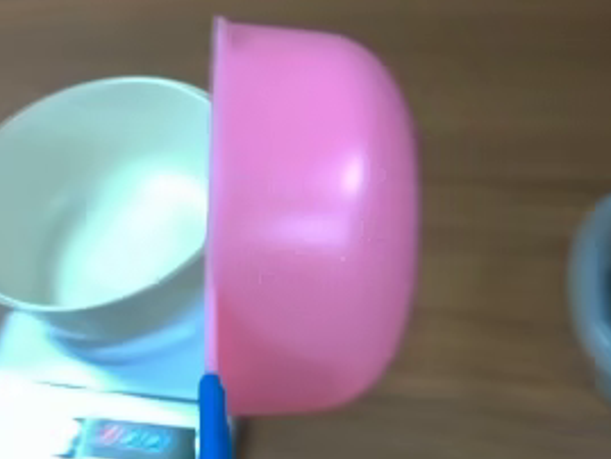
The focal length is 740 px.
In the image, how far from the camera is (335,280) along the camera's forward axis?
0.100 m

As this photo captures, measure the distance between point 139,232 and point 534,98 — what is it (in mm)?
290

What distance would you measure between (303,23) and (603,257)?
343mm

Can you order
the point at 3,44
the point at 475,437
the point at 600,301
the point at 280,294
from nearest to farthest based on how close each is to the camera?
1. the point at 280,294
2. the point at 600,301
3. the point at 475,437
4. the point at 3,44

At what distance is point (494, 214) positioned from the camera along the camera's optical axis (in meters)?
0.478

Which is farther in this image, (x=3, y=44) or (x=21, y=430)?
(x=3, y=44)

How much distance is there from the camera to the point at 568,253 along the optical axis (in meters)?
0.454

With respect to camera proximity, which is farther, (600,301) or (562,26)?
(562,26)

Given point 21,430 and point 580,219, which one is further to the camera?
point 580,219

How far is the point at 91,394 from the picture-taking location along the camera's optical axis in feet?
1.323

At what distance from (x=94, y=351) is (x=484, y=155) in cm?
28.5

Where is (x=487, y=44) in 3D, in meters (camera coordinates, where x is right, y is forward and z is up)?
(0.135, 0.577, 0.139)

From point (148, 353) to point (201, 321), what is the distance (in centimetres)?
3.4

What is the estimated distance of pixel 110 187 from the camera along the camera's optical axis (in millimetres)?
468

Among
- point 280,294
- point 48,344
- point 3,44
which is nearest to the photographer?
point 280,294

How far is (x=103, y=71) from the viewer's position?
2.026 ft

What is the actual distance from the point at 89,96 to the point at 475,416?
28.9 cm

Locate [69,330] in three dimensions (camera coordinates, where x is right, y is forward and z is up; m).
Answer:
(-0.122, 0.369, -0.052)

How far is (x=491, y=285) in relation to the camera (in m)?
0.446

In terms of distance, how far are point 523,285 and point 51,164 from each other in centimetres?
29.4

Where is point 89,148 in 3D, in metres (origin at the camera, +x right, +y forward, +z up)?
(-0.137, 0.458, 0.051)

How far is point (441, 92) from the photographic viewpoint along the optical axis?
1.811 ft

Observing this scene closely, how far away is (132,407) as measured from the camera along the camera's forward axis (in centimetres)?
39.6
